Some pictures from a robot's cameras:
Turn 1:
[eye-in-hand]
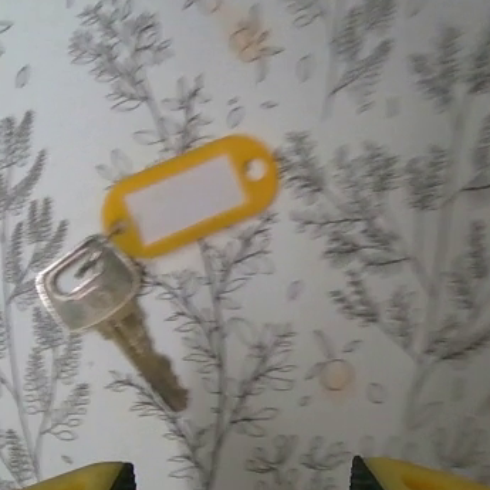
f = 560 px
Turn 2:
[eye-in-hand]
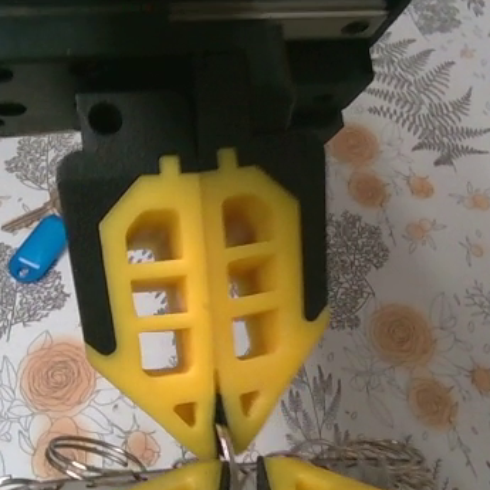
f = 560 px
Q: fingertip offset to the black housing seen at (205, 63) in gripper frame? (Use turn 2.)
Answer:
left: 1 centimeter, up: 6 centimeters and forward: 4 centimeters
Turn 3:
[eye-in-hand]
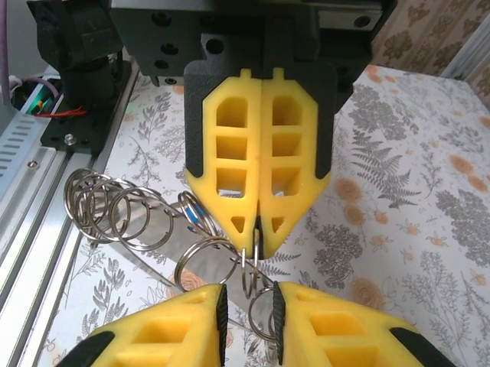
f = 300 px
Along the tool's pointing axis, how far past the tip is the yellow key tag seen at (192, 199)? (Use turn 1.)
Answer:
approx. 7 centimeters
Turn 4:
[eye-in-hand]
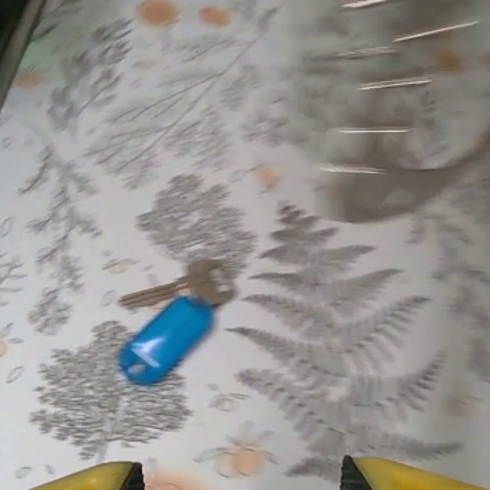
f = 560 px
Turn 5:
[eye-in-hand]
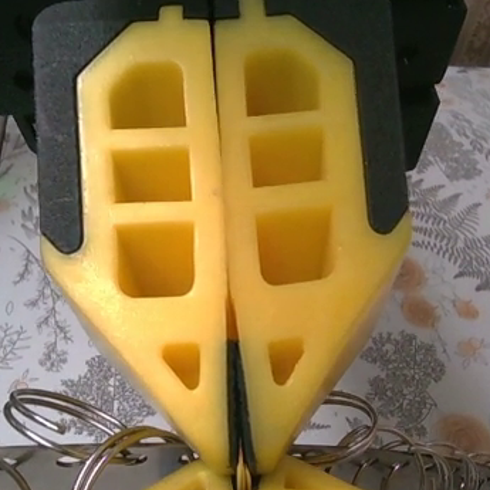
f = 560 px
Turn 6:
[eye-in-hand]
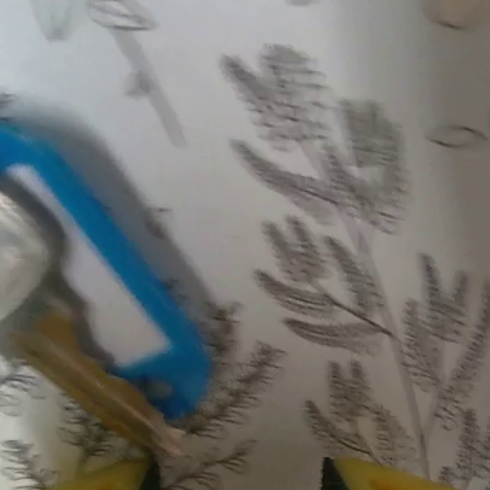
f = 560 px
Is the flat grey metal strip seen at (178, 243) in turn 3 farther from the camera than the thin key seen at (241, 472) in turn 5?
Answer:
yes
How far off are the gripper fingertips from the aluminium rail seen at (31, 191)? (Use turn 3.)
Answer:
approx. 34 centimeters
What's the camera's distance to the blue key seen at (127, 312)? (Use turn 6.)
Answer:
approx. 8 centimeters
